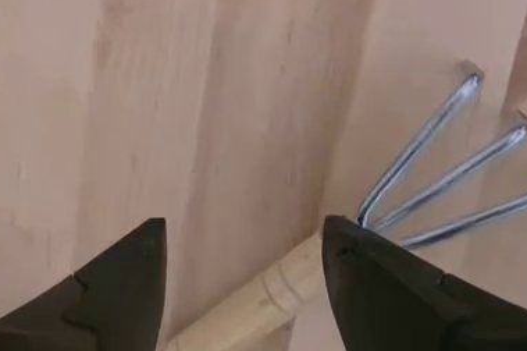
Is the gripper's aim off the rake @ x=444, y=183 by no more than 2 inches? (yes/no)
No
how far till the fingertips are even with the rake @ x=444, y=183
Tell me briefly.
Approx. 1.2 inches.
